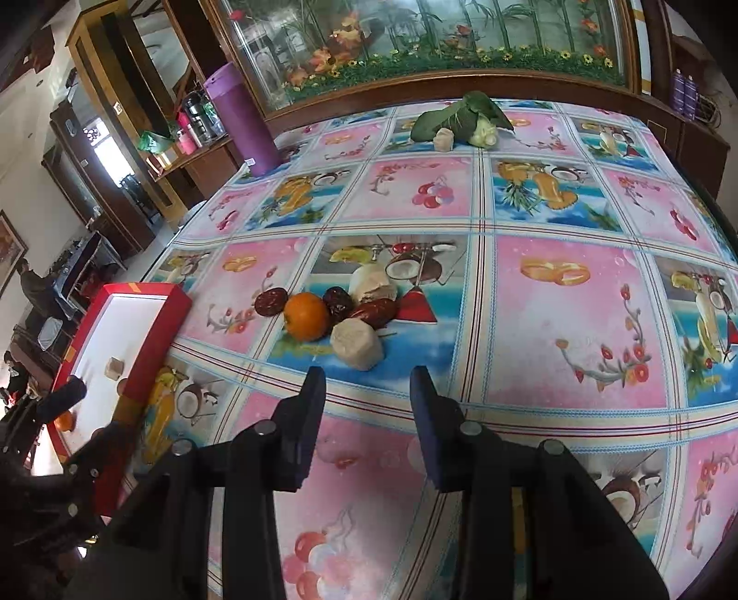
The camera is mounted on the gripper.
Question: Compared with the purple bottle seen at x=242, y=119, does the orange seen at x=306, y=313 need the focus ring turned more toward minimum focus?
Answer: Yes.

Question: Imagine walking toward the camera from a point far beyond both objects along its line of sight. Which would you reach second, the orange seen at x=306, y=313 or the purple bottle seen at x=242, y=119?
Answer: The orange.

Question: Plotting raw top-origin pixel (x, y) centers on a standard y-up chart, which point sits nearer the chart's bottom, the orange seen at x=306, y=313 or the purple bottle seen at x=242, y=119?
Answer: The purple bottle.

Question: To centre the purple bottle seen at x=242, y=119 in view, should the wrist camera pan left or right?
Answer: Left.

